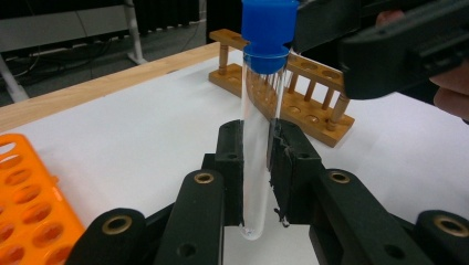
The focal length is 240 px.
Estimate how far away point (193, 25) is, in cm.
251.8
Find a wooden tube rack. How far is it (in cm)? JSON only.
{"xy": [323, 120], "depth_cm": 34.2}
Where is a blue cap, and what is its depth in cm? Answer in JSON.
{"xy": [269, 14], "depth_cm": 5.4}
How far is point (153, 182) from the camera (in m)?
0.26
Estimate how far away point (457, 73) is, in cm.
13.7
